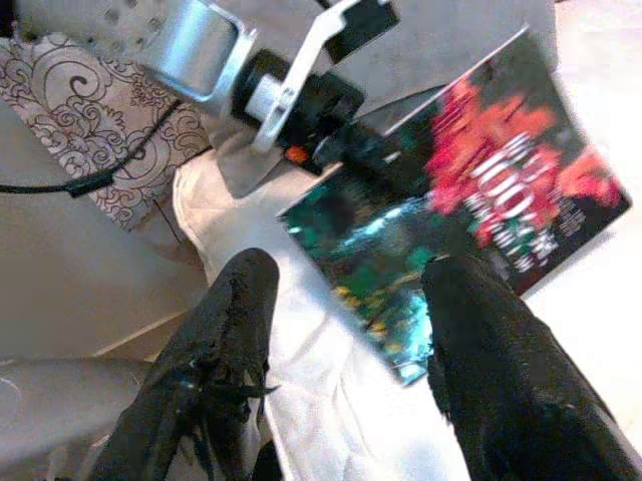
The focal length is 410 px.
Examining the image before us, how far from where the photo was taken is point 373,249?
0.28 metres

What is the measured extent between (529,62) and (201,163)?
34.8cm

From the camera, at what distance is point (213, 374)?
0.06 m

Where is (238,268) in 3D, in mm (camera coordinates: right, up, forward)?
(-18, -6, 88)

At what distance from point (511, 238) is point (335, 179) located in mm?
129

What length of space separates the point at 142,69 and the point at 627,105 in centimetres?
43.0

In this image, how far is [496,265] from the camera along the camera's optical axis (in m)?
0.28

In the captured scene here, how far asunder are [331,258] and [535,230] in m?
0.14

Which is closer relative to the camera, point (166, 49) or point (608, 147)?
point (166, 49)

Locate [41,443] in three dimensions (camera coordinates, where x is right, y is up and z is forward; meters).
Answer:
(-0.191, -0.140, 0.282)

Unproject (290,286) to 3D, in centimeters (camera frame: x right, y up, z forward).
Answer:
(-2.4, -3.9, 33.4)

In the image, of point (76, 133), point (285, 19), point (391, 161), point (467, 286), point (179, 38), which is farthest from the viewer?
point (76, 133)

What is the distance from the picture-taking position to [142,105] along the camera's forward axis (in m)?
0.45

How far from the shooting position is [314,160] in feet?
0.86

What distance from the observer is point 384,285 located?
28.3 cm

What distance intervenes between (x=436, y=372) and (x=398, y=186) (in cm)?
18.7

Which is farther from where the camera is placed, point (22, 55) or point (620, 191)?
point (22, 55)

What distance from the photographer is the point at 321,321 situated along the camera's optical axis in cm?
30.8

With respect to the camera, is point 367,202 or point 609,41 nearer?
point 367,202

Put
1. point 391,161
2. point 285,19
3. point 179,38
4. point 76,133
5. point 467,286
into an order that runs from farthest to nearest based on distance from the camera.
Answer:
1. point 76,133
2. point 285,19
3. point 391,161
4. point 179,38
5. point 467,286

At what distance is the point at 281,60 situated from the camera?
0.24 metres

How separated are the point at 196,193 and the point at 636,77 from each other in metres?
0.47

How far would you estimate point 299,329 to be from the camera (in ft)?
1.02
